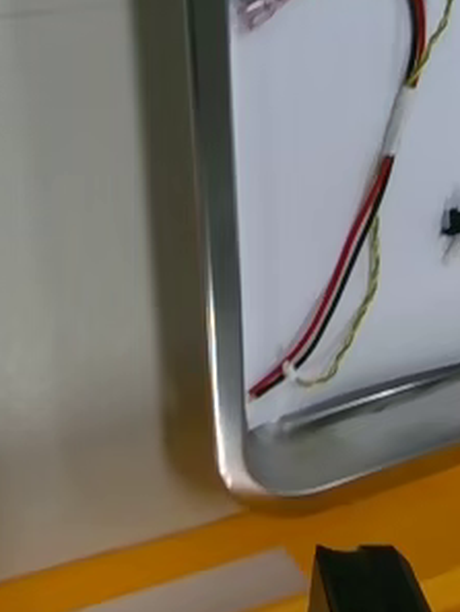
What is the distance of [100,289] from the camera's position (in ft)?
0.86

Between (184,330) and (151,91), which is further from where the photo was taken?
(184,330)

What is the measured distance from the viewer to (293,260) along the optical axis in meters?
0.29

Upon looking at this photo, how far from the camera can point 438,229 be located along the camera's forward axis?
0.31 m

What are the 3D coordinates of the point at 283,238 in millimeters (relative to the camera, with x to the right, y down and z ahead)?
(18, -24, 281)

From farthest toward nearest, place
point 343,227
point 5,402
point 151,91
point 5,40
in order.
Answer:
point 343,227 → point 5,402 → point 151,91 → point 5,40

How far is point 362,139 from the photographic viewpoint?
0.28 m

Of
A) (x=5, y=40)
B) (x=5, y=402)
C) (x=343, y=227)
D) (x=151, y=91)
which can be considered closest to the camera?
(x=5, y=40)

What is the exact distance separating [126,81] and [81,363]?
0.10 m

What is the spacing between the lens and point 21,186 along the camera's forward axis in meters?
0.23

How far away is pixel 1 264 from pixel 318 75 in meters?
0.12

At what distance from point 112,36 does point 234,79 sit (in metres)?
0.04

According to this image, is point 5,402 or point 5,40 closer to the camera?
point 5,40

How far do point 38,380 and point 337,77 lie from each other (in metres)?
0.14

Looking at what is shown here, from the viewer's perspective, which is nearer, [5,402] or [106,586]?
[5,402]

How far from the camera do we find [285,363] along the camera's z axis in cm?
30.3

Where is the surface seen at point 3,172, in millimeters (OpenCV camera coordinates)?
(-66, -39, 230)

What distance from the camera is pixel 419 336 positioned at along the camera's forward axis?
326 millimetres

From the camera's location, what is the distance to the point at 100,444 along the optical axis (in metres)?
0.29

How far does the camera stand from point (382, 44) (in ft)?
0.87

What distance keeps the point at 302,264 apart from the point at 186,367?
5.4cm

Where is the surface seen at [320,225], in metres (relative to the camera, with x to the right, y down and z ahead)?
(0.031, -0.028, 0.285)
